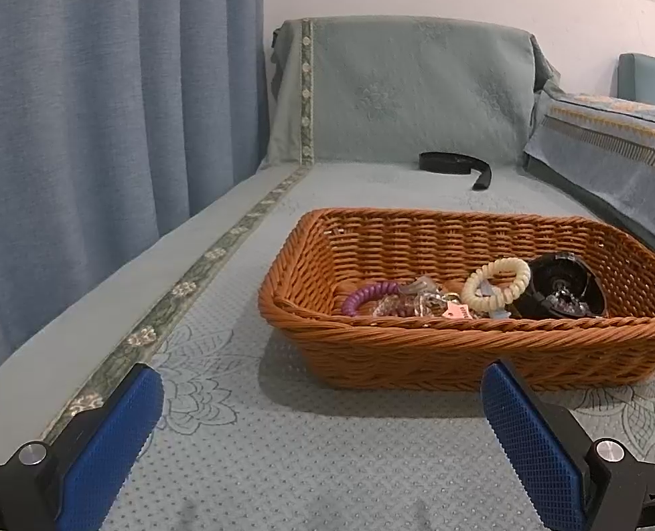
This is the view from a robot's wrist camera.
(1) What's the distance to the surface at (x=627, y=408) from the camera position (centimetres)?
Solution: 19.5 centimetres
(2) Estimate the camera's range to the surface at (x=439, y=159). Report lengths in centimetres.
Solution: 100.3 centimetres
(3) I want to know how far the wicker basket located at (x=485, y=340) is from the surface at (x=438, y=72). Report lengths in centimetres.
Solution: 107.5 centimetres
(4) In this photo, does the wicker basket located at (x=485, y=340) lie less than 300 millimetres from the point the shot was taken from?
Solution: Yes
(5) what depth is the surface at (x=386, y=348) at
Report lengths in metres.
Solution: 0.186 metres
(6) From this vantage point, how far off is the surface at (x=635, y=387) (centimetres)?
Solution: 21.1 centimetres
